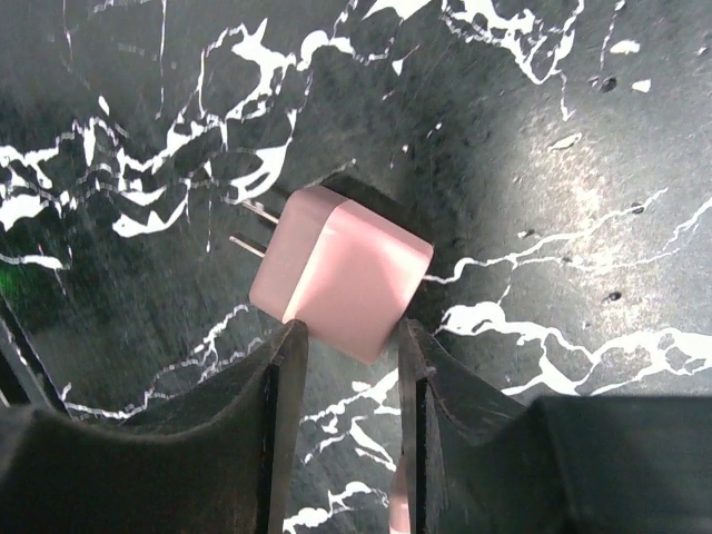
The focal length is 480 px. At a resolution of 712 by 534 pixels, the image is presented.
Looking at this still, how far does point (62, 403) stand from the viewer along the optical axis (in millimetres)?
220

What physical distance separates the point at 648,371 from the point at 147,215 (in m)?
0.185

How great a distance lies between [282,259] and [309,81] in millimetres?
60

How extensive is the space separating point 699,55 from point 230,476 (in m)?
0.155

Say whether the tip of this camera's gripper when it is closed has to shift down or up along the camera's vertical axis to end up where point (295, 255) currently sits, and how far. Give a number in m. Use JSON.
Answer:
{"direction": "up", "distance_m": 0.023}

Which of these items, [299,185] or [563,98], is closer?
[563,98]

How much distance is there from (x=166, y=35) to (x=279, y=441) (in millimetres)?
139

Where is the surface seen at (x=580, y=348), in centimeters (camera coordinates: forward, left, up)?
(15.5, -7.4, -2.7)

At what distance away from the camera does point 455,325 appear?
0.164 metres

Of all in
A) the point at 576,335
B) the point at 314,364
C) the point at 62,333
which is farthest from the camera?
the point at 62,333

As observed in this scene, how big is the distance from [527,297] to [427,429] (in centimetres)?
9.2

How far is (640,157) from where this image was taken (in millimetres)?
138

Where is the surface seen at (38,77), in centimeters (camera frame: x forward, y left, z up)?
(18.3, 11.8, 7.0)

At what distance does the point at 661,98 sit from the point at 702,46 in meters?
0.016

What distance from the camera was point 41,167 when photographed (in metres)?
0.193

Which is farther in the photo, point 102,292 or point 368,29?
point 102,292

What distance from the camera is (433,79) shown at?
148 mm

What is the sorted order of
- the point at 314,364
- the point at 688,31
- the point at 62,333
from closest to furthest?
the point at 688,31
the point at 314,364
the point at 62,333

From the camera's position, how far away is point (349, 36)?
0.151 m

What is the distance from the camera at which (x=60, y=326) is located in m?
0.210

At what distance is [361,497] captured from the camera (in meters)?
0.191

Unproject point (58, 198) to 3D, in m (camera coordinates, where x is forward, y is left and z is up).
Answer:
(0.194, 0.117, 0.027)

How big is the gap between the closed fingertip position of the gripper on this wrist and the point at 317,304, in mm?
13

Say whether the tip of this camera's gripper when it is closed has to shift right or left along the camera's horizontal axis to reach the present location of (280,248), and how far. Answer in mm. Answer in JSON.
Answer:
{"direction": "left", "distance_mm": 21}

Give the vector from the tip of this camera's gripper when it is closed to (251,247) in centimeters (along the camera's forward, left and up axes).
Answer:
(2.7, 3.6, 2.6)

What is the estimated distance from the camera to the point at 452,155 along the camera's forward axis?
0.151 metres
